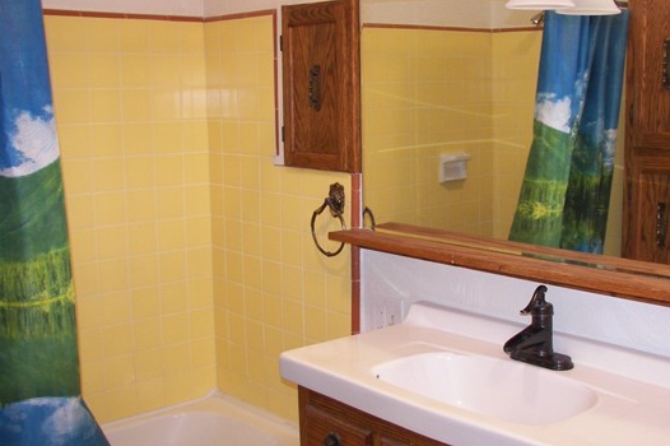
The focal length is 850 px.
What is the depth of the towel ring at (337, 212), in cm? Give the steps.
Edges: (331, 184), (331, 257)
True size ≈ 21.9 cm
Size in pixels = 257 - 184 = 73 px
Distance = focal length × true size / size in pixels = 850 × 21.9 / 73 = 255.0 cm
